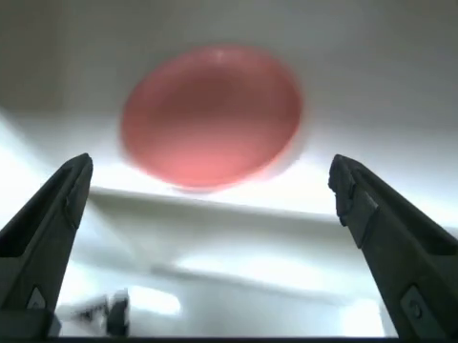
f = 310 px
For my lab report, what is the width of the plate?
Answer: That'd be about 16.0cm.
Looking at this photo, what's the depth of the plate?
Answer: I'd estimate 27.9cm.
